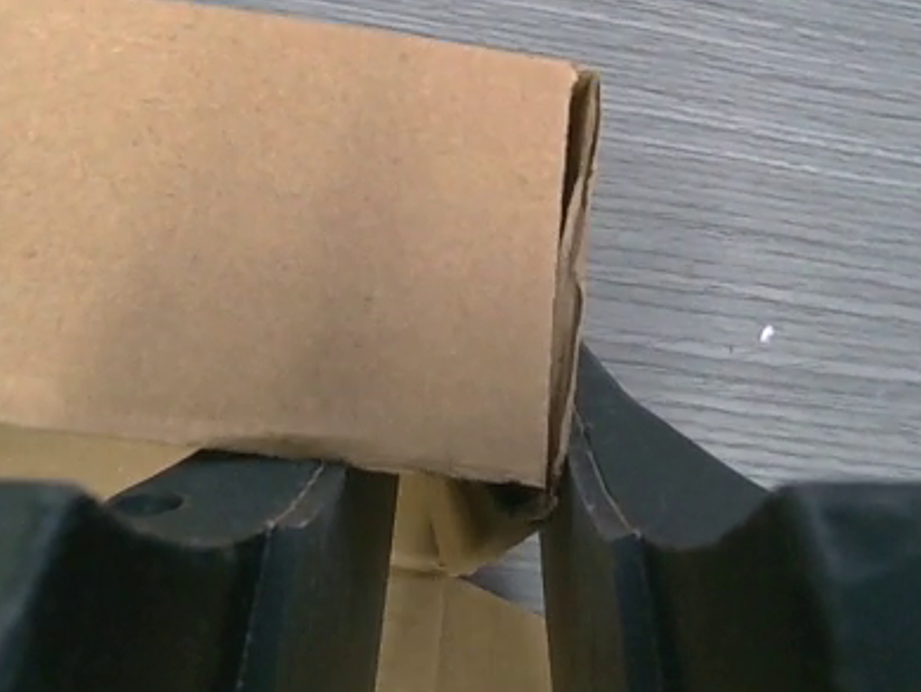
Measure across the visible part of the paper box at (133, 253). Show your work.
Actual span ≈ 4.8 cm
Endpoints: (107, 436), (171, 4)
Apparent span = √((171 − 107)² + (436 − 4)²) = 437 px
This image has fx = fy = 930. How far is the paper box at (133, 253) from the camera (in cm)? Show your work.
Distance from the camera = focal length × actual span / apparent span = 930 × 4.8 / 437 = 10.2 cm
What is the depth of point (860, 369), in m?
0.19
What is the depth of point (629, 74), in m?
0.21
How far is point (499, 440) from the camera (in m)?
0.09
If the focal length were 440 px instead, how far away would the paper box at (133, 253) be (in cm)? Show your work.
Distance from the camera = focal length × actual span / apparent span = 440 × 4.8 / 437 = 4.8 cm
